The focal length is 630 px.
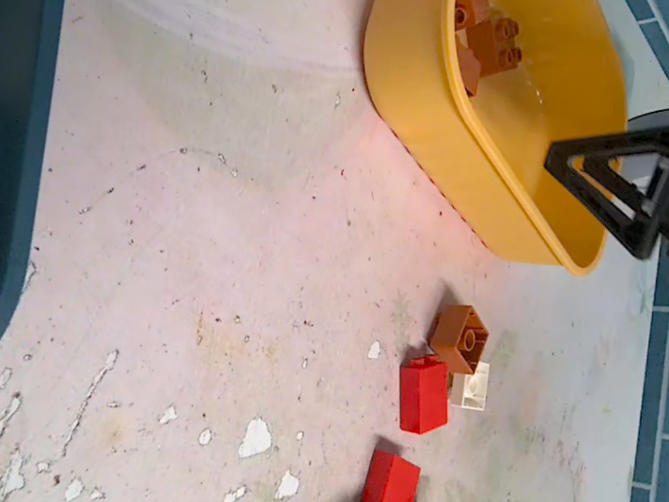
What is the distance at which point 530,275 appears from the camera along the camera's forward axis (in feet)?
1.74

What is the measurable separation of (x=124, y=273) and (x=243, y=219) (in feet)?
0.22

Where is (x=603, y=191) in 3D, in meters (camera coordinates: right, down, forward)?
(0.152, -0.030, 0.370)

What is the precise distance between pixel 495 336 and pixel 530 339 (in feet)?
0.20

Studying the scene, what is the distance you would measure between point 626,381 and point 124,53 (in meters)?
0.67

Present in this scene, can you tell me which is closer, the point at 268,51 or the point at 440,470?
the point at 268,51

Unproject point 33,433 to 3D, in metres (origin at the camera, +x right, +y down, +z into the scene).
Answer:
(-0.111, 0.063, 0.224)

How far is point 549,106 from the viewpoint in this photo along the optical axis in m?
0.52

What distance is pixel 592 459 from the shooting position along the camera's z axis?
651mm

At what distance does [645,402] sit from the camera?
0.82 meters

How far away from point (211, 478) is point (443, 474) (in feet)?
0.68

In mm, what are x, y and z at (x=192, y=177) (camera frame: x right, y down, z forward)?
(-63, -29, 277)

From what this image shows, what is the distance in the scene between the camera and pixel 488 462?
48.1cm

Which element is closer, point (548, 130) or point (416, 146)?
point (416, 146)

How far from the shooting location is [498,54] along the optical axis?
426 millimetres

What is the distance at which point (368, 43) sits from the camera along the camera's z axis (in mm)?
356

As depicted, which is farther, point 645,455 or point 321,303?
point 645,455

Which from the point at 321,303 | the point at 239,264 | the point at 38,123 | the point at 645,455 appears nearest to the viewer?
the point at 38,123

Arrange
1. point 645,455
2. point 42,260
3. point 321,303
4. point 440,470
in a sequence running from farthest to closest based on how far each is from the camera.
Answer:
point 645,455
point 440,470
point 321,303
point 42,260

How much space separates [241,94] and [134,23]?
58mm

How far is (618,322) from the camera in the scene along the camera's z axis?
0.70 metres

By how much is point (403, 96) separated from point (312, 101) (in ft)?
0.17

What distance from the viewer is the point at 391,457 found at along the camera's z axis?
366mm
